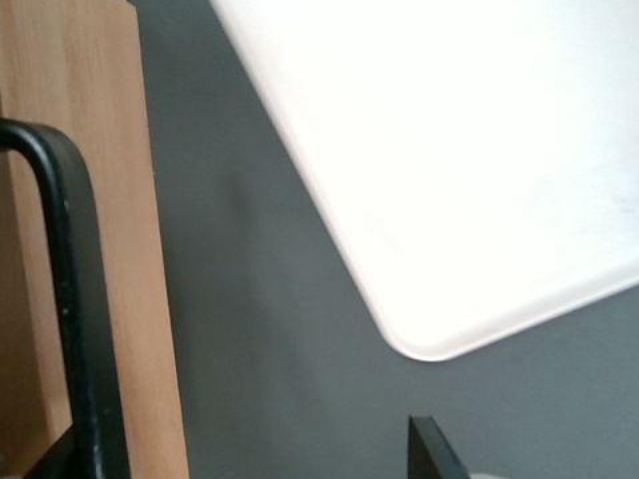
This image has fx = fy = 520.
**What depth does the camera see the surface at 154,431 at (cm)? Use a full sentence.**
Looking through the camera, the surface at 154,431 is about 18.9 cm away.

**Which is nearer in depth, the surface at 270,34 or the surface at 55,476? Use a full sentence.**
Comparing how far the surface at 270,34 and the surface at 55,476 are from the camera, the nearer is the surface at 55,476.

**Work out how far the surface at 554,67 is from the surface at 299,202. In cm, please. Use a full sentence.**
A straight line from the surface at 554,67 to the surface at 299,202 would be 19.4 cm long.

